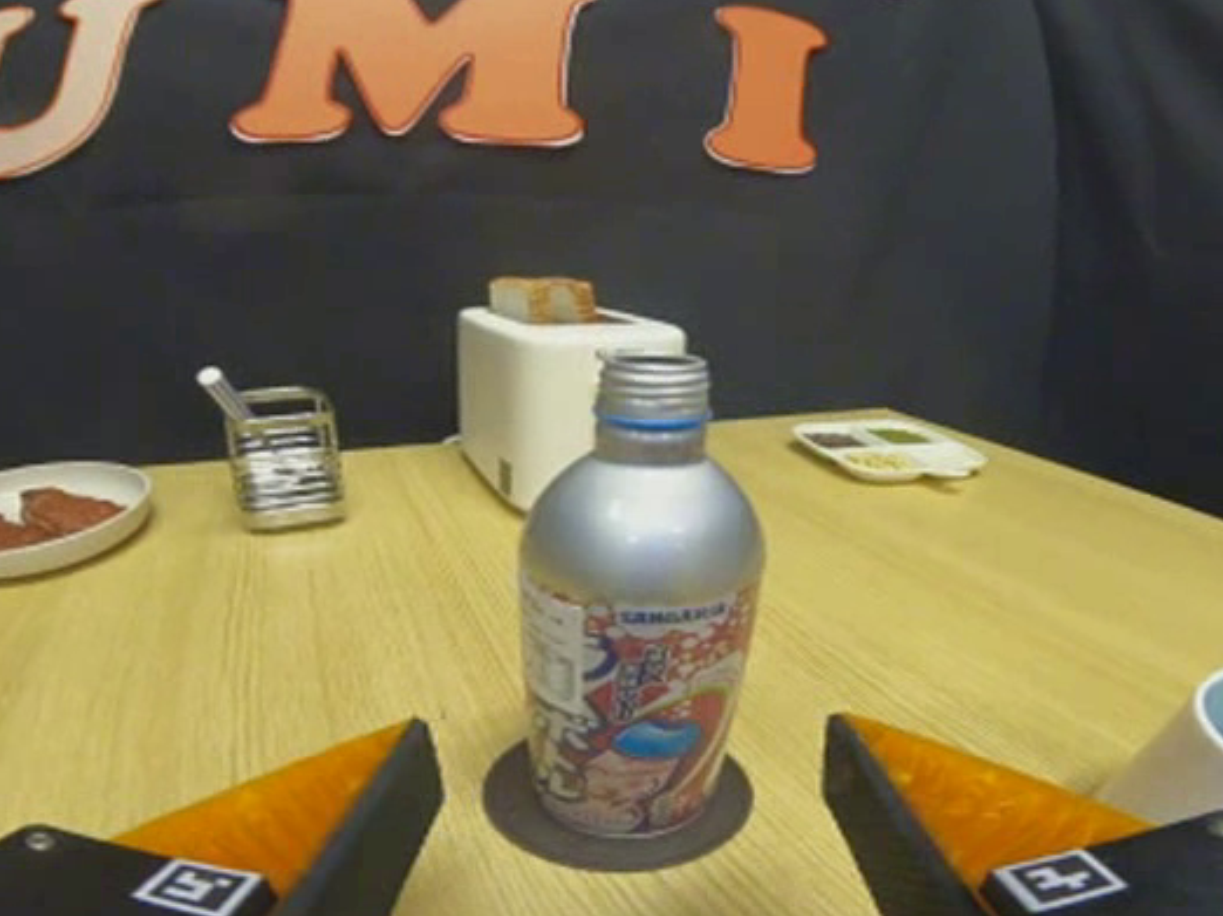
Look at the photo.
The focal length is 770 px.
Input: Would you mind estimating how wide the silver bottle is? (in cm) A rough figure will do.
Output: Around 6 centimeters across.
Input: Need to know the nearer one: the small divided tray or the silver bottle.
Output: The silver bottle is closer.
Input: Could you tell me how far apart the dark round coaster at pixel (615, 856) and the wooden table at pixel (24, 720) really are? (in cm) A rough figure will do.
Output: roughly 23 centimeters
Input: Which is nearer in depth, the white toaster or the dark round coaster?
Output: The dark round coaster sits closer.
